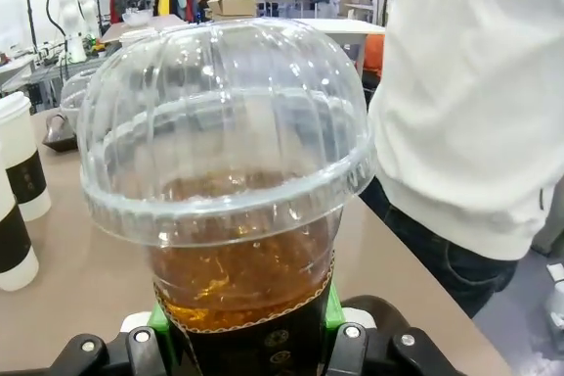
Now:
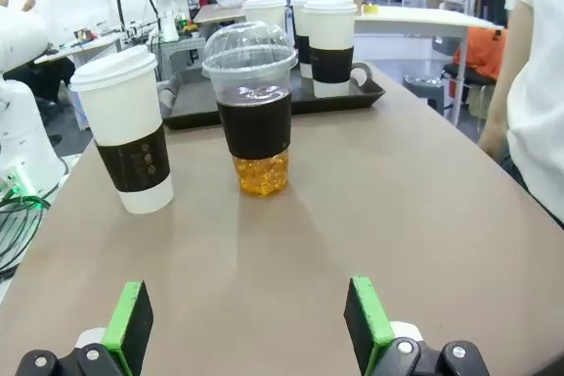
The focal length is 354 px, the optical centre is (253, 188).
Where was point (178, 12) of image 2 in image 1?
[88, 31]
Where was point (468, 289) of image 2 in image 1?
hidden
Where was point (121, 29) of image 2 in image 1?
[34, 51]
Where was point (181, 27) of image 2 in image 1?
[90, 47]
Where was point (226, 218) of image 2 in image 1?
[85, 221]
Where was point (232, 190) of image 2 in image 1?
hidden
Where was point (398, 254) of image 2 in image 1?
hidden
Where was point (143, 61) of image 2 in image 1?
[17, 105]
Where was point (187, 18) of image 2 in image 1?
[96, 36]
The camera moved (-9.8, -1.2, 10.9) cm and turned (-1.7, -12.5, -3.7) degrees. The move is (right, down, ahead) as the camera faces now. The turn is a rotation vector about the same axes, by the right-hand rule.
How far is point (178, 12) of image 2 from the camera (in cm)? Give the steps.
Same point in image 1: (88, 31)
Lens distortion: too large to triangulate
Estimated depth ≈ 228.5 cm
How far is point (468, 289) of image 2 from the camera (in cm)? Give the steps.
Same point in image 1: hidden, so can't triangulate
Estimated depth ≈ 24.6 cm
